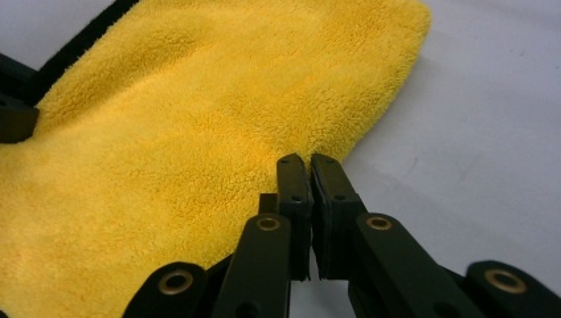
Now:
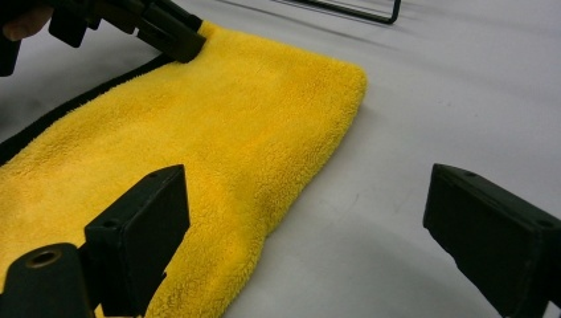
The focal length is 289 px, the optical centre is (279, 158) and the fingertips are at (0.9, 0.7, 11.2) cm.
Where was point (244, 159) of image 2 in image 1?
[289, 109]
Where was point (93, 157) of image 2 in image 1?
[105, 115]
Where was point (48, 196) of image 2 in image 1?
[55, 158]
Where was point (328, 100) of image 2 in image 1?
[384, 44]
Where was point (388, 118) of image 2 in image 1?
[447, 69]
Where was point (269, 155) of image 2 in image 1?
[321, 104]
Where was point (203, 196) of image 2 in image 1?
[245, 157]
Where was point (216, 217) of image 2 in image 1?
[267, 181]
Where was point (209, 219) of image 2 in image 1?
[259, 183]
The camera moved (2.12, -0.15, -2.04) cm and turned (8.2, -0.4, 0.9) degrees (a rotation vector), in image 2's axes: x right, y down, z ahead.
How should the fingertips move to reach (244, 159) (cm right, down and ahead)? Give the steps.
Same point in image 1: (289, 109)
Lens distortion: small
Without the rotation = (289, 109) rotated by (-8.2, 0.4, -0.9) degrees = (290, 151)
Disparity in x = 290 − 244 = 46 px
Pixels from centre = 290 − 279 = 11 px
Depth = (focal length × move right − pixels from centre × move ahead) / disparity = (289 × 2.12 − 11 × (-2.04)) / 46 = (612.68 − (-22.44)) / 46 = 635.12 / 46 = 13.8 cm
Right of the camera = (x − centre x) × depth / focal length = (244 − 279) × 13.8 / 289 = -1.7 cm
Down from the camera = (y − centre y) × depth / focal length = (159 − 158) × 13.8 / 289 = 0.0 cm
Offset = (right, down, depth) − fingertips = (-1.7, 0.0, 13.8) − (0.9, 0.7, 11.2) = (-2.6, -0.7, 2.6) cm
Would closing now pinch that exact spot? no
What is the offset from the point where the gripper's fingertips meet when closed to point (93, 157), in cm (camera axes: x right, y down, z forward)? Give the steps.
Same point in image 1: (105, 115)
Lens distortion: small
Without the rotation = (105, 115) rotated by (-8.2, 0.4, -0.9) degrees = (109, 159)
Disparity in x = 109 − 93 = 16 px
Pixels from centre = 109 − 279 = -170 px
Depth = (focal length × move right − pixels from centre × move ahead) / disparity = (289 × 2.12 − (-170) × (-2.04)) / 16 = (612.68 − 346.8) / 16 = 265.88 / 16 = 16.6 cm
Right of the camera = (x − centre x) × depth / focal length = (93 − 279) × 16.6 / 289 = -10.7 cm
Down from the camera = (y − centre y) × depth / focal length = (157 − 158) × 16.6 / 289 = -0.1 cm
Offset = (right, down, depth) − fingertips = (-10.7, -0.1, 16.6) − (0.9, 0.7, 11.2) = (-11.6, -0.8, 5.4) cm
Would closing now pinch that exact spot? no
